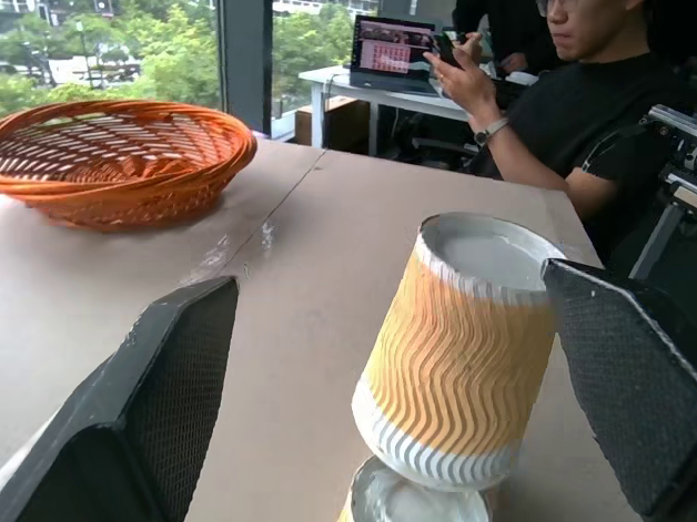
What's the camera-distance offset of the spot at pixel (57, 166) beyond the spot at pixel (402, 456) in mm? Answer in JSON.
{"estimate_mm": 336}
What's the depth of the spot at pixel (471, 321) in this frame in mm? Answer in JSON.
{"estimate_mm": 138}
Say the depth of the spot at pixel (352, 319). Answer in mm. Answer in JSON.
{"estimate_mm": 351}
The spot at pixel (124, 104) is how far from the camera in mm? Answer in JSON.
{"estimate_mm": 537}
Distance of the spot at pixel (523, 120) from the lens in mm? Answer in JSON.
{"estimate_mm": 870}
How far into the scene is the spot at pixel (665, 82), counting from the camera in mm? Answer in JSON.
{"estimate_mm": 741}
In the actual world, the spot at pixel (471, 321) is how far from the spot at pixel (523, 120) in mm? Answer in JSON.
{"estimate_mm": 850}
